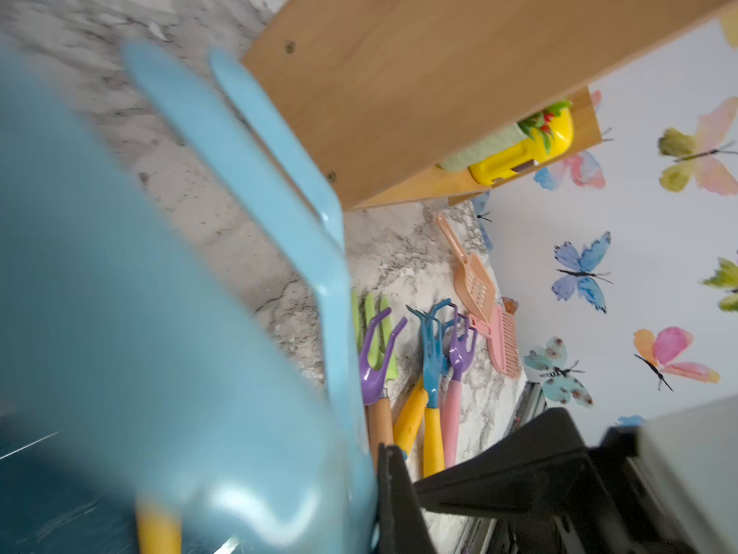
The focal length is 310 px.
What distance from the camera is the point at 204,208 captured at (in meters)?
0.235

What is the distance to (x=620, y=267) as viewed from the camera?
0.563 metres

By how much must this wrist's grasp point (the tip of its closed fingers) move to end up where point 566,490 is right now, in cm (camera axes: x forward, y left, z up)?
(2.6, -7.8, -2.5)

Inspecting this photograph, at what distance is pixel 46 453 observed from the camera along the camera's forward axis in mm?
149

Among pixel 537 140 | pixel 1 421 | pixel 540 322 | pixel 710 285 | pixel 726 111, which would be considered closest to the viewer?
pixel 1 421

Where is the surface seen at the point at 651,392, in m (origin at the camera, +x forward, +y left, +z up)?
(0.586, -0.523, -0.200)

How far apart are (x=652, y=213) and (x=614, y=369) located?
280 mm

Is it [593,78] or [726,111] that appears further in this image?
[726,111]

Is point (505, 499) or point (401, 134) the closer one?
point (505, 499)

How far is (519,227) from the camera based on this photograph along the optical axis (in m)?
0.647

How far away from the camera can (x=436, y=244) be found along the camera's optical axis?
19.45 inches

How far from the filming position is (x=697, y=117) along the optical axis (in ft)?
1.518

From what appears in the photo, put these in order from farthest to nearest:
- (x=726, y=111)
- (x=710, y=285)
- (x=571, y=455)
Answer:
(x=710, y=285) > (x=726, y=111) > (x=571, y=455)

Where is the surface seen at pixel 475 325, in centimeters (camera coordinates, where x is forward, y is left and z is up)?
(52.5, -17.8, -7.6)

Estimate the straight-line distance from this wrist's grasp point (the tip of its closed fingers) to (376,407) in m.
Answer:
0.216

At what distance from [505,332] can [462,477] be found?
53.3 cm

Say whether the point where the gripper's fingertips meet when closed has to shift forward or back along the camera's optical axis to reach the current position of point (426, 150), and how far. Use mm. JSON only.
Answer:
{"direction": "forward", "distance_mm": 107}

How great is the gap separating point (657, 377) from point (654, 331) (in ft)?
0.282

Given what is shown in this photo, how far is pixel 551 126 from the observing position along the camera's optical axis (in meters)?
0.364

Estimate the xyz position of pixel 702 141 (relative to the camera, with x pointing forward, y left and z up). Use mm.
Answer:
(466, -483, 184)

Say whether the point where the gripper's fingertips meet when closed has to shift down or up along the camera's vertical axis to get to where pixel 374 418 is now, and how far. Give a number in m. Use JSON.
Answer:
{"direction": "down", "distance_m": 0.076}

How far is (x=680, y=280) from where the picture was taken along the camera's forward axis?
0.522 m

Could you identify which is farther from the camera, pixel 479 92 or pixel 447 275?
pixel 447 275

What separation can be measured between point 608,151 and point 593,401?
1.499 ft

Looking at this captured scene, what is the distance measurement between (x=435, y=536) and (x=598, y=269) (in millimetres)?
507

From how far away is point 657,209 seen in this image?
0.514m

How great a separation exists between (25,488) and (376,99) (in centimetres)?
27.5
